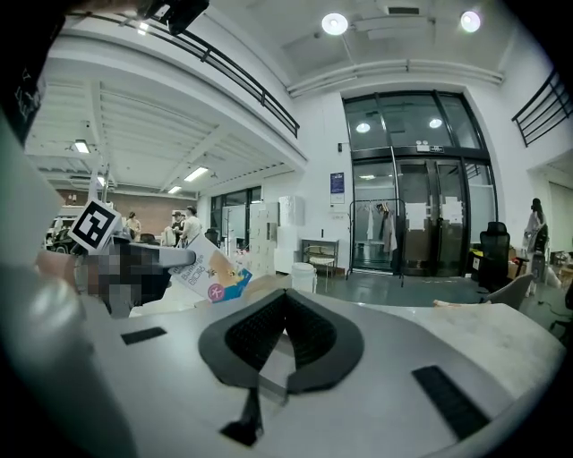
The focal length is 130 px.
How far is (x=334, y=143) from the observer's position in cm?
265.1

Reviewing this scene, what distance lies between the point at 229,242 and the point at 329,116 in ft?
14.18

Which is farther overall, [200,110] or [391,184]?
[391,184]

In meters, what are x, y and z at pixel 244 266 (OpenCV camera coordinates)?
(-1.154, 1.106, 3.462)

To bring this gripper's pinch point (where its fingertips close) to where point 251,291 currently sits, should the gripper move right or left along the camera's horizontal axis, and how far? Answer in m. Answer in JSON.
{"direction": "left", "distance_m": 0.641}

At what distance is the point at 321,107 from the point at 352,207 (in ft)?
8.69

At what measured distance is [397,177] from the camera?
2.22 meters

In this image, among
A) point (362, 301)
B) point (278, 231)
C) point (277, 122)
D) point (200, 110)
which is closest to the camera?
point (200, 110)

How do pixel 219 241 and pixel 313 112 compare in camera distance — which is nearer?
pixel 313 112

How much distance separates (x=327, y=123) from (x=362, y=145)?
96.2cm

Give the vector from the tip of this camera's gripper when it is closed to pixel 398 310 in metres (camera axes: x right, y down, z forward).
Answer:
(0.429, 0.274, 0.271)

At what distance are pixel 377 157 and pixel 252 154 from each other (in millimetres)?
2691

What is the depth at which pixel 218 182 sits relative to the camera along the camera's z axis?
4.39m

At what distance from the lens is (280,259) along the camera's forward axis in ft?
9.17

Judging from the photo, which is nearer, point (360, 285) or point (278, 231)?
point (360, 285)

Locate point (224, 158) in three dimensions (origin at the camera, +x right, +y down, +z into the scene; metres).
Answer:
(-1.476, -1.539, 2.800)

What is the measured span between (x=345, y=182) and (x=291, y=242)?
5.337ft

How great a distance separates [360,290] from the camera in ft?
6.19

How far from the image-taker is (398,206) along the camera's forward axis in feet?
7.28

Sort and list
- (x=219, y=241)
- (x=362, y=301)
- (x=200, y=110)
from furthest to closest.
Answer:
(x=219, y=241) → (x=362, y=301) → (x=200, y=110)

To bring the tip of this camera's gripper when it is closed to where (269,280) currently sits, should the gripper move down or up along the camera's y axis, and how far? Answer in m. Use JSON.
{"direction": "down", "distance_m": 1.106}

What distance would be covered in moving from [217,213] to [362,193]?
4848mm

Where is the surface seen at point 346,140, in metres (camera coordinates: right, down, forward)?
(1.252, -1.815, 2.520)

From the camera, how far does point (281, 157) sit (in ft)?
8.06

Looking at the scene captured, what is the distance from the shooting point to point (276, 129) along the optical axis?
1.92 m

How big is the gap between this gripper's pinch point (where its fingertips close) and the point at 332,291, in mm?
2183

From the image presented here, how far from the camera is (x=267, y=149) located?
2.16 m
